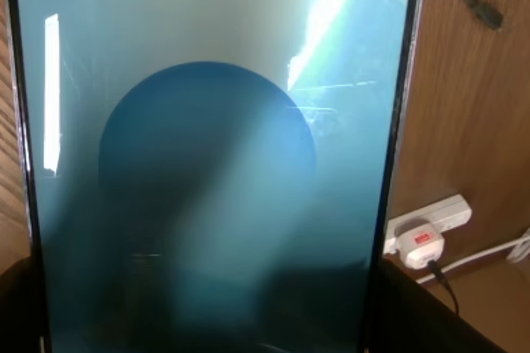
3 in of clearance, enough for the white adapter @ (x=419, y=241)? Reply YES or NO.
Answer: YES
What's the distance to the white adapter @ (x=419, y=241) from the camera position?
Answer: approx. 0.530 m
